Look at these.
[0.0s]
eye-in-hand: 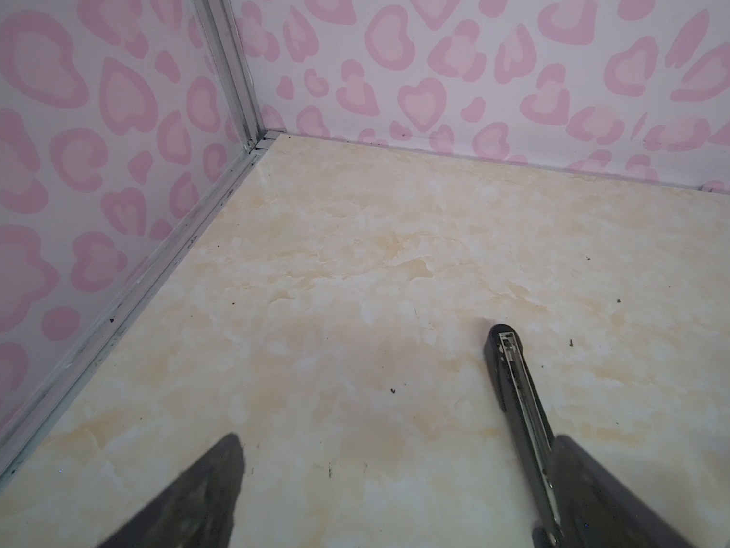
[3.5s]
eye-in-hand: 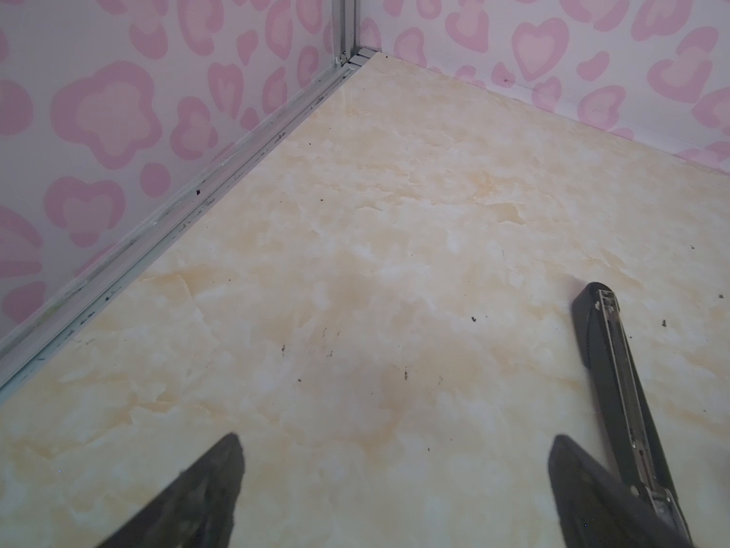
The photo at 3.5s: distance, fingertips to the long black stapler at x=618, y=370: 221 mm
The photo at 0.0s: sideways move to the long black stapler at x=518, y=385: right by 104 mm
